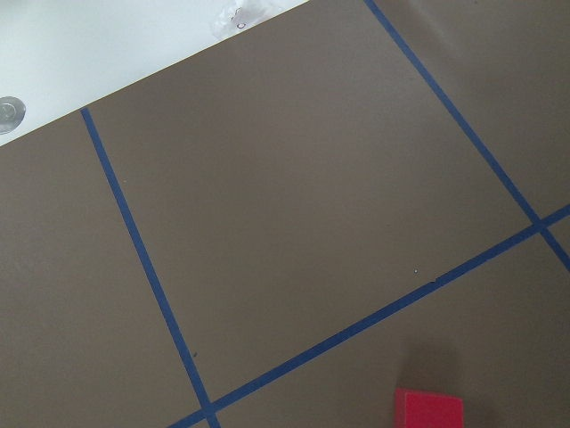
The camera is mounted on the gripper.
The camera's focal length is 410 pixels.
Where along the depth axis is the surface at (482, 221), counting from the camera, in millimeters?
459
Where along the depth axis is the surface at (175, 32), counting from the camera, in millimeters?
678
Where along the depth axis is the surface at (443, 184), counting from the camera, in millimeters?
475
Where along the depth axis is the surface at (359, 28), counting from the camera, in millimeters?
546
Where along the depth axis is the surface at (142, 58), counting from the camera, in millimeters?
667
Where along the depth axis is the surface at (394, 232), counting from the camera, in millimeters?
462
